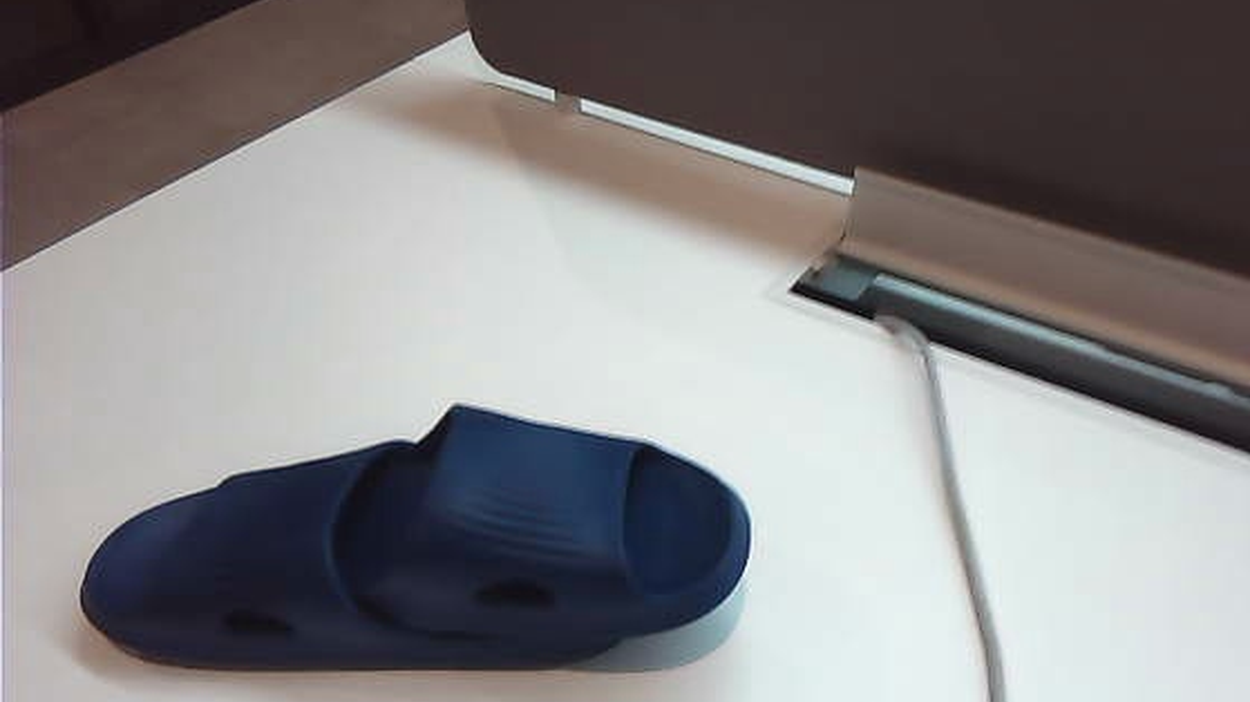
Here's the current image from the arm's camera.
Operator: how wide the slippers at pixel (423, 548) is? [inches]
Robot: 4.5in
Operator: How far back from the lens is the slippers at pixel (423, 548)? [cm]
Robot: 44.7cm
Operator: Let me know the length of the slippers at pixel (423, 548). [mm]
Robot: 336mm
